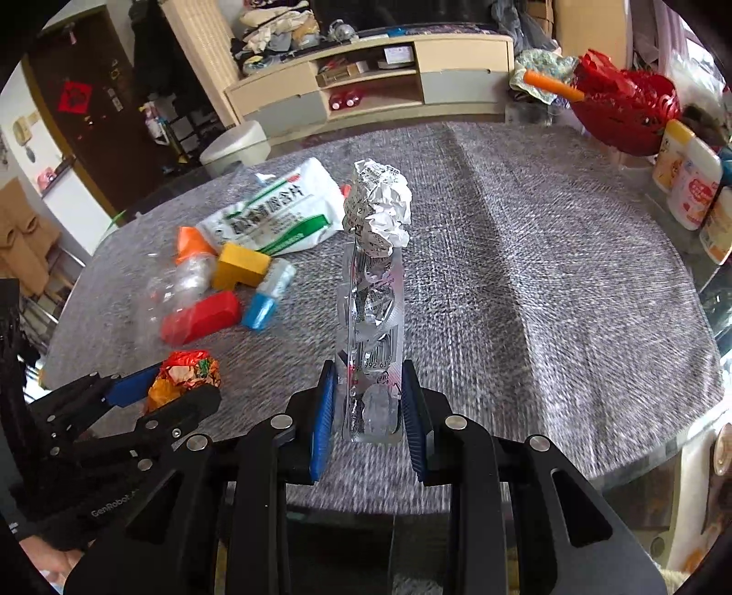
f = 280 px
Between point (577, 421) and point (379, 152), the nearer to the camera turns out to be point (577, 421).
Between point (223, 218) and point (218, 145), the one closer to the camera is point (223, 218).
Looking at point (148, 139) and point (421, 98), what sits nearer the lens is point (421, 98).
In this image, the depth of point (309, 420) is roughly 8.1 cm.
